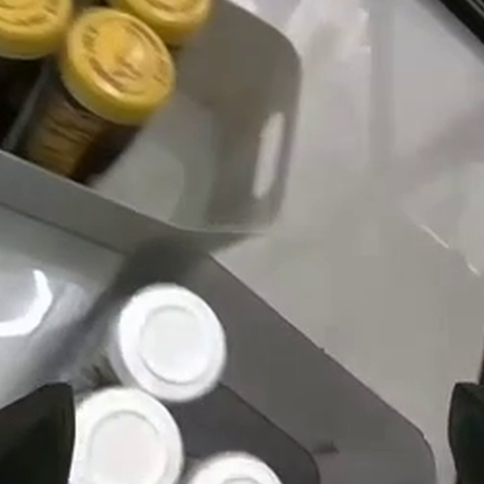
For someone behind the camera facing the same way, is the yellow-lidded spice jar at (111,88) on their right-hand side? No
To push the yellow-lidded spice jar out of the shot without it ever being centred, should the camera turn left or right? Right
